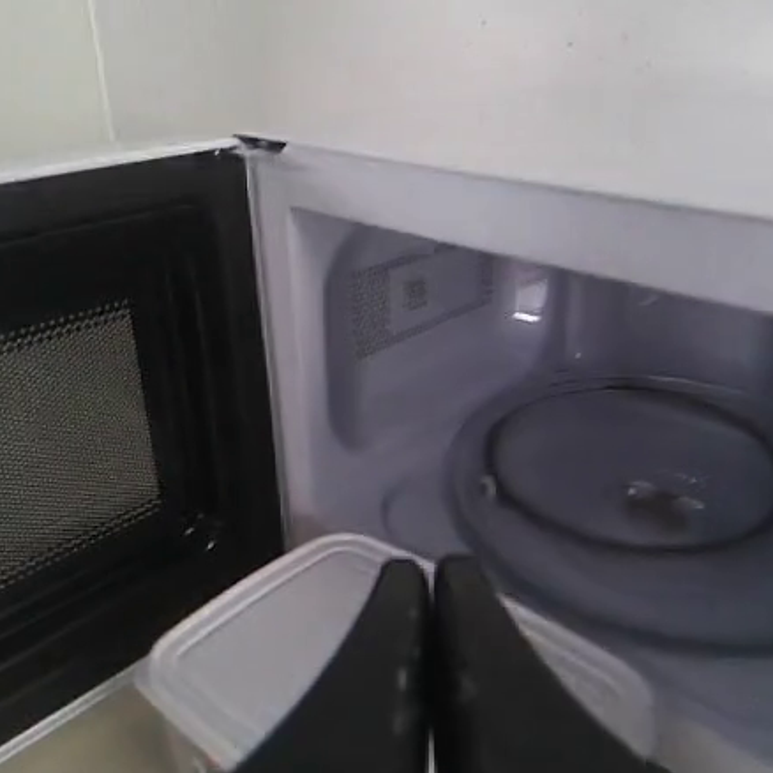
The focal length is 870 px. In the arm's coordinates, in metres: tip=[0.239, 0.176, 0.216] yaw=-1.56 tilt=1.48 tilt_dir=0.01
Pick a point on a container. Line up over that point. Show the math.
Container: pixel (249, 653)
Going straight down, the gripper lands: below the picture
Gap right in the picture ≈ -0.069 m
Gap up in the picture ≈ 0.184 m
Picture right, in the arm's axes = (cos(yaw), sin(yaw)) = (cos(-1.56), sin(-1.56)) = (0.011, -1.000)
Picture up, in the arm's axes = (-sin(yaw), cos(yaw)) = (1.000, 0.011)
Move = gap right * picture right + gap up * picture up = -0.069 * (0.011, -1.000) + 0.184 * (1.000, 0.011) = (0.183, 0.071) m
New position = tip + move = (0.239, 0.176) + (0.183, 0.071) = (0.422, 0.247) m
Length of the move = sqrt(0.183^2 + 0.071^2) = 0.196 m
Lined up before moving (within 0.02 m)? 0.196 >= 0.02, so no
